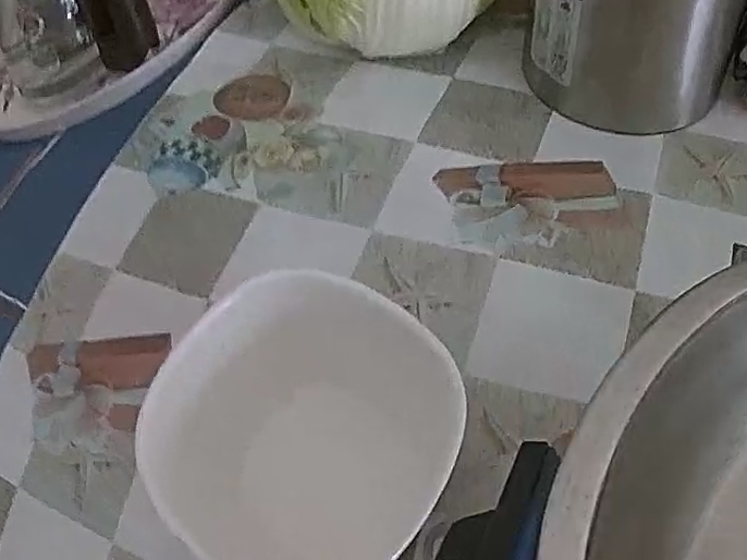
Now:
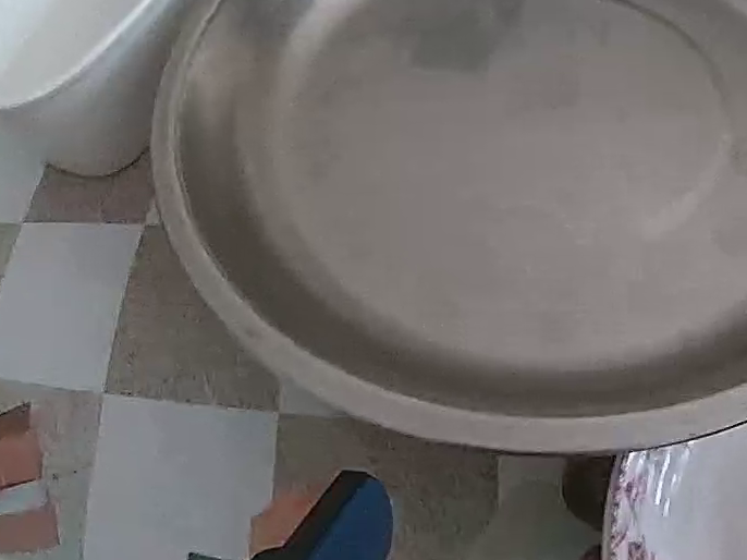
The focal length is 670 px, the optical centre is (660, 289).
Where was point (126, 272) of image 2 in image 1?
out of view
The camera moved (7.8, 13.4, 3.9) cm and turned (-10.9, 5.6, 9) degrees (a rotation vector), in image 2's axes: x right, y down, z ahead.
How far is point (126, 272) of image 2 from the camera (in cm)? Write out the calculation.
Match in image 1: out of view, so can't triangulate
Depth ~ 17.3 cm
